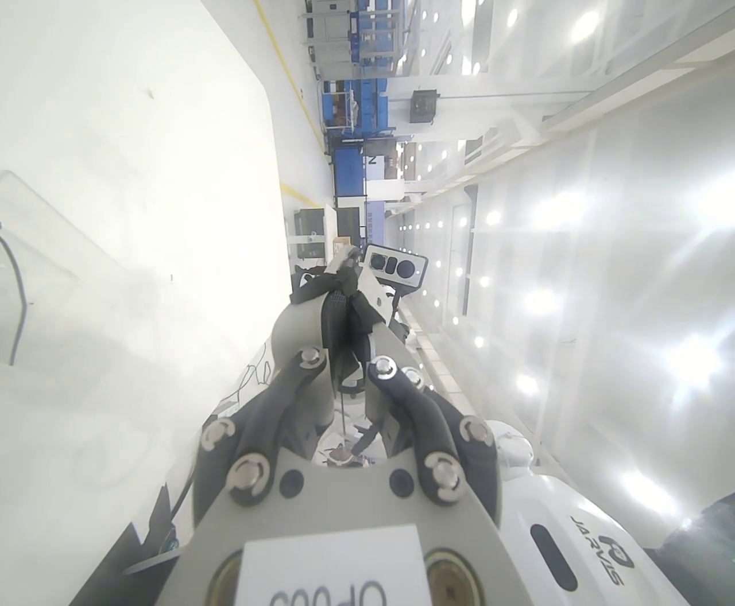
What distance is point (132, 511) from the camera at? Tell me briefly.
It's 0.26 m away.

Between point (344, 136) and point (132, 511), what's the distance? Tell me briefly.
6.46 m

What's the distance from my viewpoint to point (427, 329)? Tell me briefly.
6.93 m.

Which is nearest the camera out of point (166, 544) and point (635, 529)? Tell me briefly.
Point (166, 544), it seems.

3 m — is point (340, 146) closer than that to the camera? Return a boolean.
false

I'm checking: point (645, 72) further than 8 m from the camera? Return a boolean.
false

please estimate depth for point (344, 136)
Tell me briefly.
Looks like 5.51 m.

